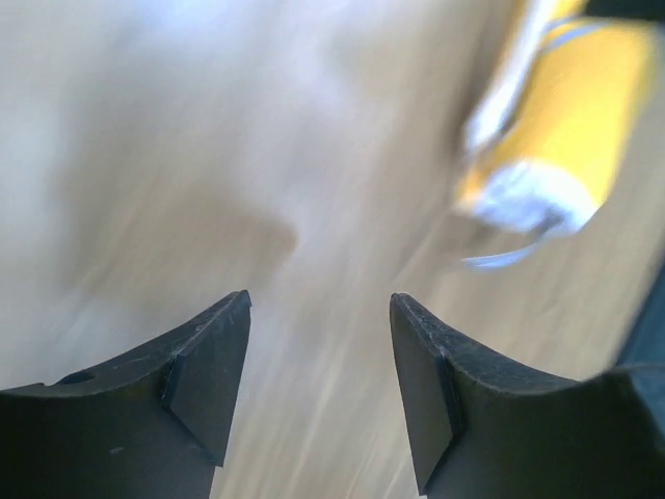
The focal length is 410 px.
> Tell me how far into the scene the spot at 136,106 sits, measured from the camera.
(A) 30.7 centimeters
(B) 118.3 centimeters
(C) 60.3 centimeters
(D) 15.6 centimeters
D
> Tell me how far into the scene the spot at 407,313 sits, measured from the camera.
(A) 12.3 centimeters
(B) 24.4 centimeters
A
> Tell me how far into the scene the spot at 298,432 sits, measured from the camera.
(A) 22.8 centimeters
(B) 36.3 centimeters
A
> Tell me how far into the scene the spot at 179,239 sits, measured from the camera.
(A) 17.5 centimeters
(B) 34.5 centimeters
A
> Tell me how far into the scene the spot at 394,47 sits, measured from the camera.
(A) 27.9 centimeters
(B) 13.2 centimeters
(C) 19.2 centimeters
C
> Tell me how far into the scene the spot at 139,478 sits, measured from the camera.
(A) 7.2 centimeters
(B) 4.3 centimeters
A
